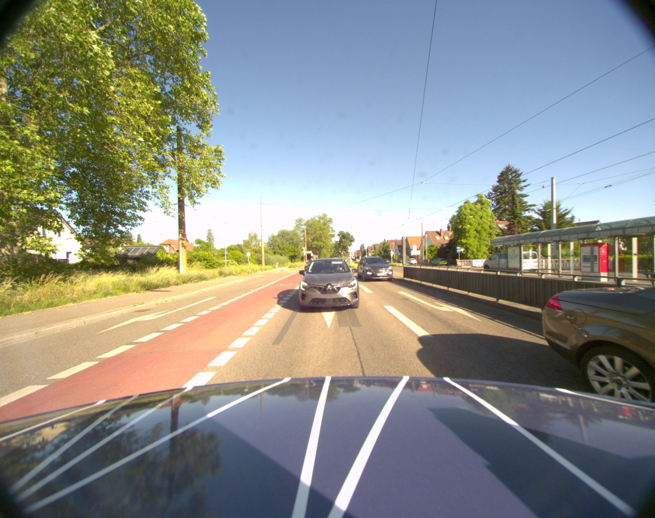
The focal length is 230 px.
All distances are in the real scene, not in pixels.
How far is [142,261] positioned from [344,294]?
1259 inches

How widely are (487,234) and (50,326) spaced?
49.9m

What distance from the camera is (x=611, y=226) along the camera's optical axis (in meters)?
10.8

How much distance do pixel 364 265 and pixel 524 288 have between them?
35.8 feet

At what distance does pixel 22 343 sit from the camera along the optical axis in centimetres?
497

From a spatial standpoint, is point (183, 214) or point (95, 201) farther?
point (183, 214)

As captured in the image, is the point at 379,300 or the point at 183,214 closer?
the point at 379,300

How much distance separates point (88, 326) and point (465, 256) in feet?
153

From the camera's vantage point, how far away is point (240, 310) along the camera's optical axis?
796 centimetres

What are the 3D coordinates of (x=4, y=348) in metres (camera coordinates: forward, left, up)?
(4.69, 6.62, -1.76)

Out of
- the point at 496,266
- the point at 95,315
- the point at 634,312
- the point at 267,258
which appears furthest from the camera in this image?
the point at 267,258

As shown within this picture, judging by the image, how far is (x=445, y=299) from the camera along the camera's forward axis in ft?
28.4

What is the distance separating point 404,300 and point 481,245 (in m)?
39.8

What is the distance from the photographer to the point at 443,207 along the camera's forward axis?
3419 centimetres

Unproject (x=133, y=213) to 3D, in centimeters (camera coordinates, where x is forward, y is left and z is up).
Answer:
(1259, 1069, 265)

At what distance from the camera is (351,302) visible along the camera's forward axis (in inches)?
257

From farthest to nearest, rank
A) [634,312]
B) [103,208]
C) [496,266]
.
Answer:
[496,266] → [103,208] → [634,312]

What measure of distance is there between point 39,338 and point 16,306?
2.87 metres

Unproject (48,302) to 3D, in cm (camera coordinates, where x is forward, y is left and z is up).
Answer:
(787, 960, -139)

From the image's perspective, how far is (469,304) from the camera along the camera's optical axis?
25.0 feet

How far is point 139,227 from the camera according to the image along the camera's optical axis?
1293 centimetres

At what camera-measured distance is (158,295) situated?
1100cm
